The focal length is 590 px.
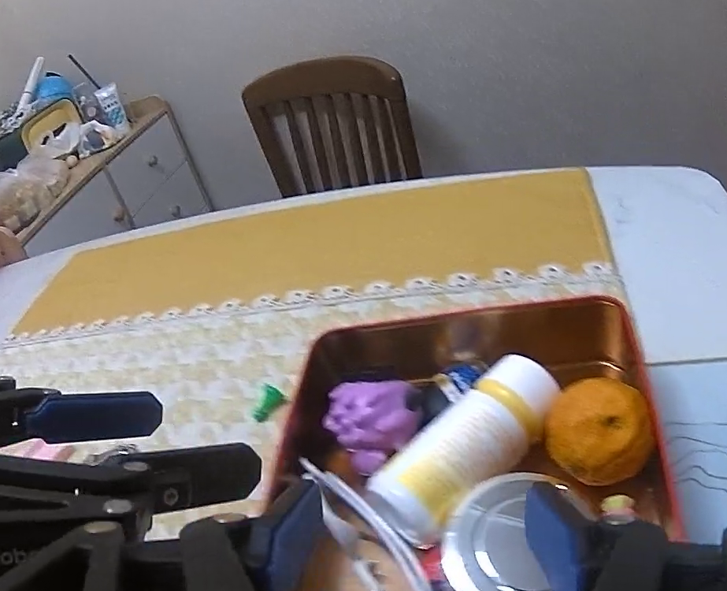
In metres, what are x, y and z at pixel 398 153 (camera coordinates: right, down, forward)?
(0.067, -0.292, 1.178)

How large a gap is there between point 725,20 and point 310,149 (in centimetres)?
97.5

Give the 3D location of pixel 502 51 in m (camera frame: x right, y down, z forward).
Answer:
(0.280, -0.522, 1.142)

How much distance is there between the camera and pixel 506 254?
1.542ft

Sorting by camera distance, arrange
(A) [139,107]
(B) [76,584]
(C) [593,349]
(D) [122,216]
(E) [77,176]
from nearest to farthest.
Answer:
1. (B) [76,584]
2. (C) [593,349]
3. (E) [77,176]
4. (D) [122,216]
5. (A) [139,107]

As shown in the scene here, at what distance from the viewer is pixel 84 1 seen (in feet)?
3.924

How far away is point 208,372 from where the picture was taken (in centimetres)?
46.2

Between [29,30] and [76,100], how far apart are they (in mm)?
323

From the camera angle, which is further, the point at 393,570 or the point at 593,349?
the point at 593,349

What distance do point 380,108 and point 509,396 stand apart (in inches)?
37.32

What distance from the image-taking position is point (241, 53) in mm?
1250

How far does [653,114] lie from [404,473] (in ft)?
3.874

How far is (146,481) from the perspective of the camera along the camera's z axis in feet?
0.488

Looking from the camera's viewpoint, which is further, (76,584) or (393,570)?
(393,570)

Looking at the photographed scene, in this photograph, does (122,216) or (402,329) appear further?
(122,216)

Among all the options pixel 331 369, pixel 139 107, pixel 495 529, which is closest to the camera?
pixel 495 529

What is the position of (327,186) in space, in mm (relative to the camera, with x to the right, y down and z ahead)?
(-87, -254, 1353)

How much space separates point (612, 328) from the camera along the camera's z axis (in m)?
0.309

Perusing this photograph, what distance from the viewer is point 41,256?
2.766 feet

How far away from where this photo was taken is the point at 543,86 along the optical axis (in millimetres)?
1167

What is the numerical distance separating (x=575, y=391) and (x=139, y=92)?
1.382m

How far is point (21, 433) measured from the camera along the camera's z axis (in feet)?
0.633

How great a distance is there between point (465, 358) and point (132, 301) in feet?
1.329
